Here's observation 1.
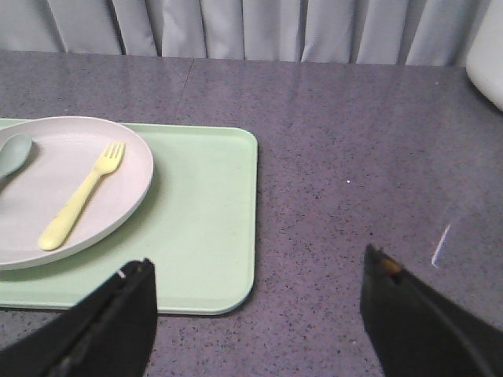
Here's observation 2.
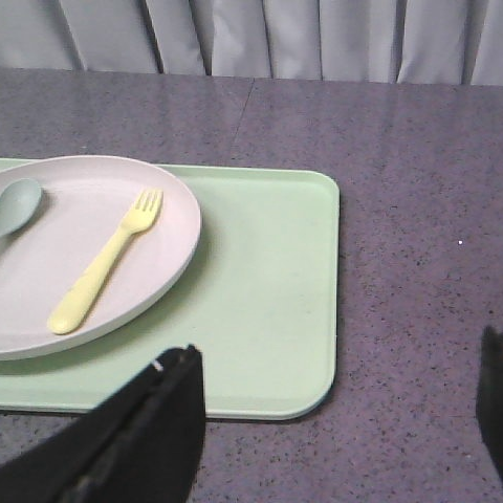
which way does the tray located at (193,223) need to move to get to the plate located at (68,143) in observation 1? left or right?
Left

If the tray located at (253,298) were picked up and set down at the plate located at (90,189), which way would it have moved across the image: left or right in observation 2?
Left

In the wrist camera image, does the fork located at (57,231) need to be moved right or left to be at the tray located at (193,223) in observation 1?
Right

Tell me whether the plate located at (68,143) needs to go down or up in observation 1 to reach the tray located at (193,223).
Down

